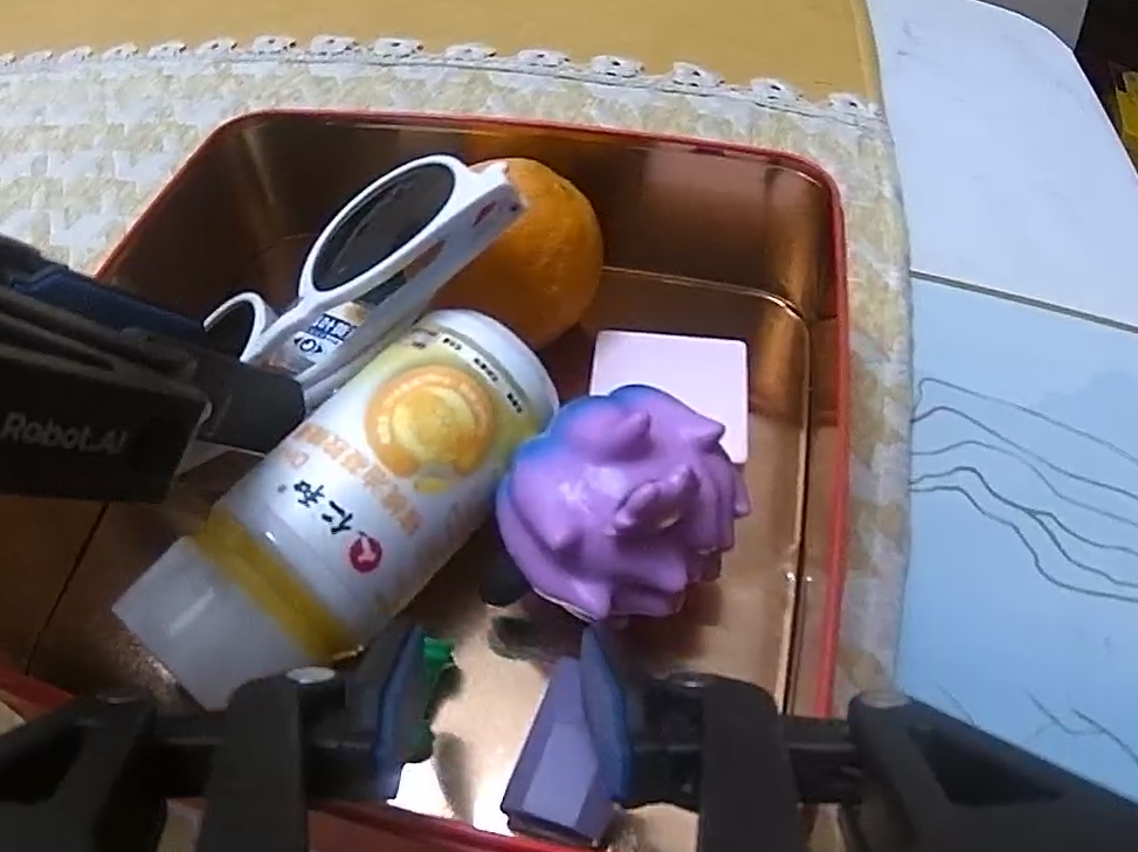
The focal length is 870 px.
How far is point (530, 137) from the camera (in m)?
0.23
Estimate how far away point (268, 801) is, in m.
0.07
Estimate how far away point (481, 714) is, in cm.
19.5
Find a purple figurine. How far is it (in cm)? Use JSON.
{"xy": [625, 503], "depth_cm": 16.6}
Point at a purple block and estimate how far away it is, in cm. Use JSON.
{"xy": [559, 797], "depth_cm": 16.5}
